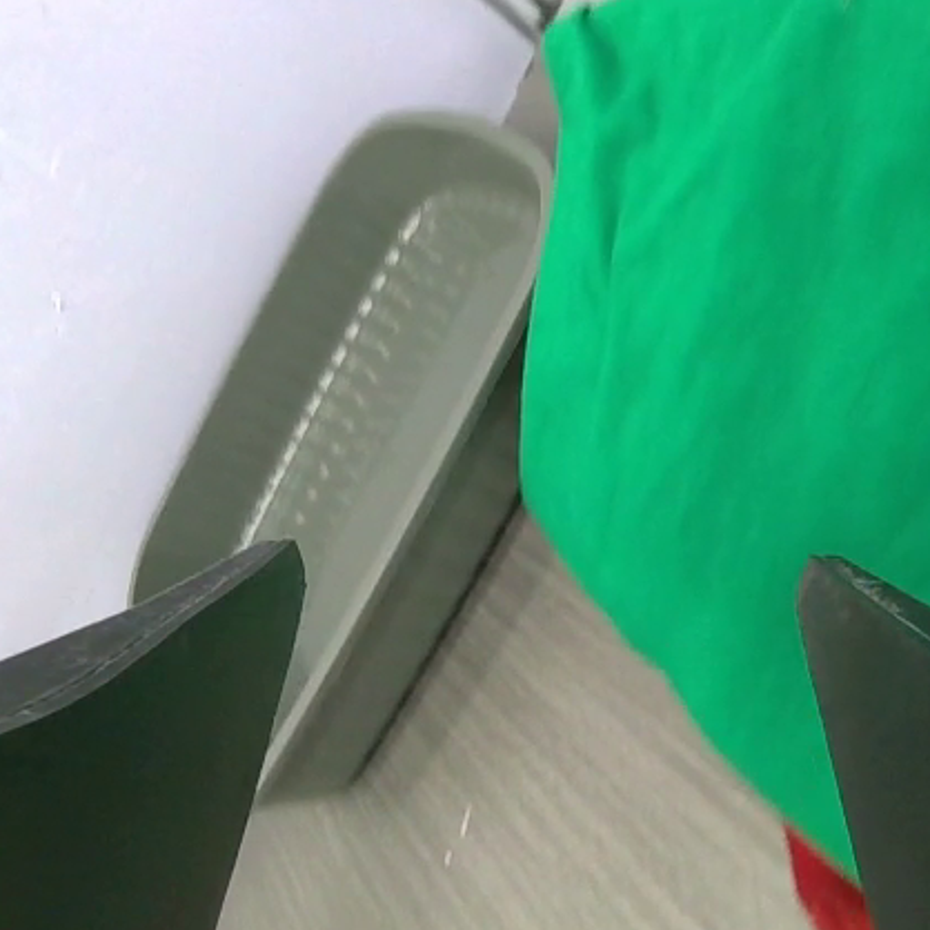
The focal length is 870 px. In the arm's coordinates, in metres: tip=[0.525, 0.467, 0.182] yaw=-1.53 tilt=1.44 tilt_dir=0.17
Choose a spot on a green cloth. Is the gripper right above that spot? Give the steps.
Green cloth: at (784, 230)
Spot straight below the gripper: (796, 677)
Error right in the picture ≈ 0.029 m
Error up in the picture ≈ 0.098 m
Picture right, in the arm's axes = (cos(yaw), sin(yaw)) = (cos(-1.53), sin(-1.53)) = (0.041, -0.999)
Picture up, in the arm's axes = (-sin(yaw), cos(yaw)) = (0.999, 0.041)
Move = error right × picture right + error up × picture up = 0.029 × (0.041, -0.999) + 0.098 × (0.999, 0.041) = (0.099, -0.025) m
Goal = tip + move = (0.525, 0.467) + (0.099, -0.025) = (0.624, 0.442) m
Distance to move = √(0.099² + (-0.025)²) = 0.102 m
Lined up (within 0.02 m)? 0.102 ≥ 0.02, so no
